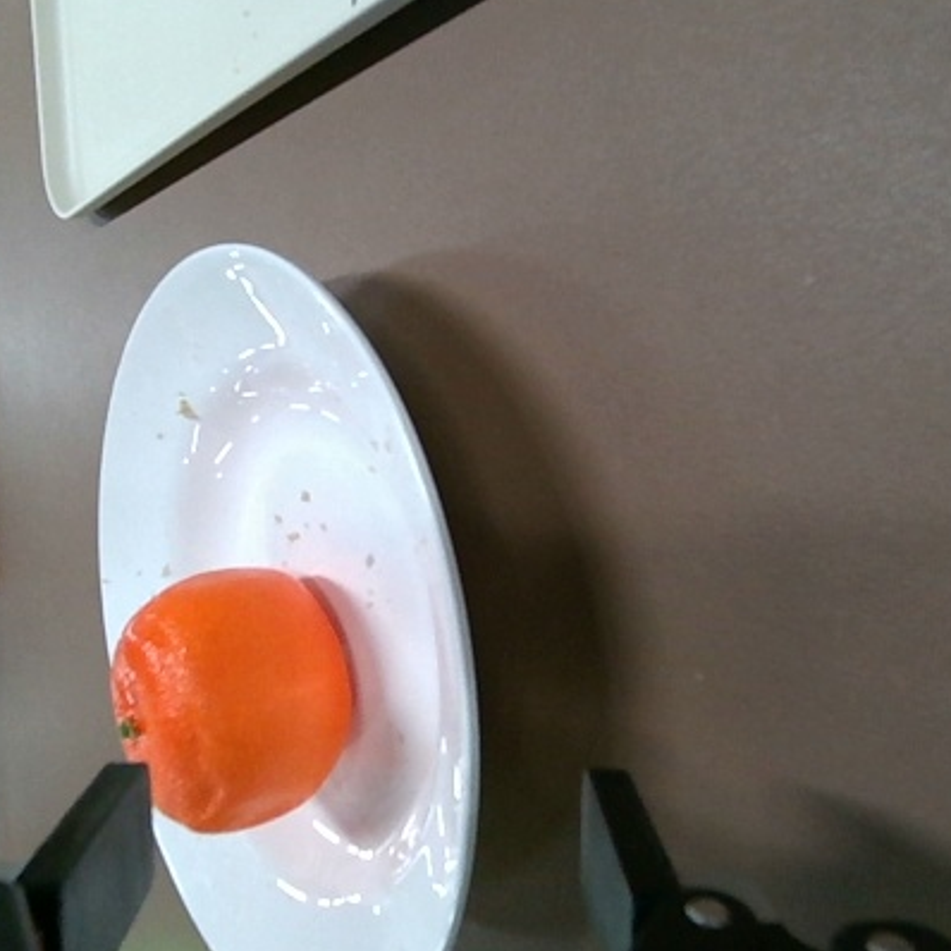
> Which direction, left or right, do you sweep the orange at (232, 689) to get it farther from the gripper, as the camera sees it?
left
> With col = 1 - int(2 * x / width), which index would the plate at (261, 440) get, column 1 or column 0?
column 1
